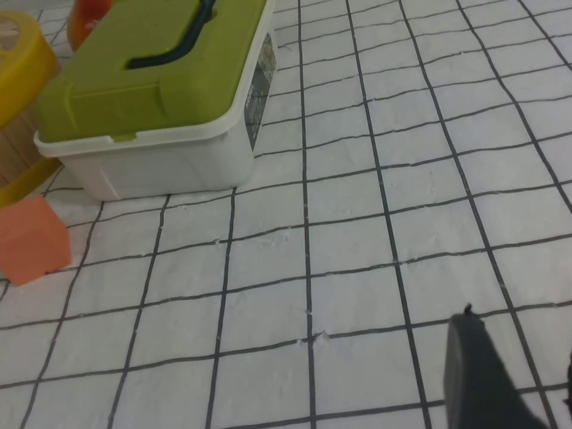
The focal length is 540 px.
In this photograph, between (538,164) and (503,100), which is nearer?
(538,164)

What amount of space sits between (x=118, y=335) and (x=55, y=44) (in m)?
0.466

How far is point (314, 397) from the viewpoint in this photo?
0.245 meters

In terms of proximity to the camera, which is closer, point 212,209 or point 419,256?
point 419,256

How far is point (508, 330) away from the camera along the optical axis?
0.241m

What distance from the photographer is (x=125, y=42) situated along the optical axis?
1.263 ft

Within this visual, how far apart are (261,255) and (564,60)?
26.5 centimetres

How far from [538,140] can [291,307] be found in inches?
7.35

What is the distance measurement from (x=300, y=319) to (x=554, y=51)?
287 millimetres

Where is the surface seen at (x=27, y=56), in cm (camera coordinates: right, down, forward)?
(-20.1, -12.3, 43.8)

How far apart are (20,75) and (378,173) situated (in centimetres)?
28.4

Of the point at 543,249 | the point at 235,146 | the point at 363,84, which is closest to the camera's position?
the point at 543,249

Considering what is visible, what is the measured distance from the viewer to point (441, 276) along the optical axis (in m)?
0.273

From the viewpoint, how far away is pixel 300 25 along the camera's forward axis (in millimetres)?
539

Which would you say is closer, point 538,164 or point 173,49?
point 538,164

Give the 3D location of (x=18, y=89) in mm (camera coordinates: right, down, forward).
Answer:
(-201, -94, 423)

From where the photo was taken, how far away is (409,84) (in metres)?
0.411

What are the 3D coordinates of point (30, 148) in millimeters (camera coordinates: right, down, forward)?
(-198, -51, 434)

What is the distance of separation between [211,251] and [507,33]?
11.66 inches

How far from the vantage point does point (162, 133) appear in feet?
1.111

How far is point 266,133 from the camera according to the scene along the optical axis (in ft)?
1.364

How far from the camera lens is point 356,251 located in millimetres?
302

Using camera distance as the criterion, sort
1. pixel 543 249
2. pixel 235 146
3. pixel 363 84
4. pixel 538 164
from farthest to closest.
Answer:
pixel 363 84 → pixel 235 146 → pixel 538 164 → pixel 543 249
